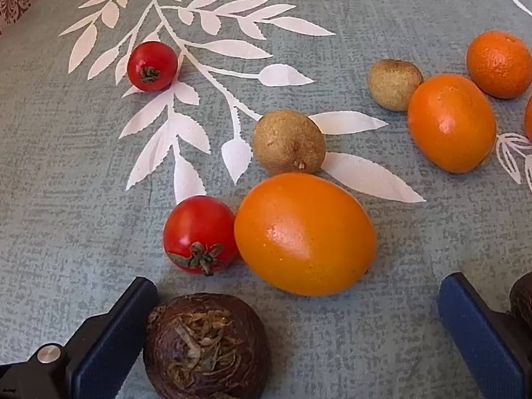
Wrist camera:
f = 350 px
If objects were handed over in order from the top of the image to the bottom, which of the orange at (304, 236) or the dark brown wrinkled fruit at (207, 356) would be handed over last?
the dark brown wrinkled fruit
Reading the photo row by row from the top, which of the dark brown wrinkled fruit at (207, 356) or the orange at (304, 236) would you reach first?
the orange
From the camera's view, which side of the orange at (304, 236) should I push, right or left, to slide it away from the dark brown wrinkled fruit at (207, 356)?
left
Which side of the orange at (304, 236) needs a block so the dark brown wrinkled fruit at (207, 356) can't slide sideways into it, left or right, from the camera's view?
left
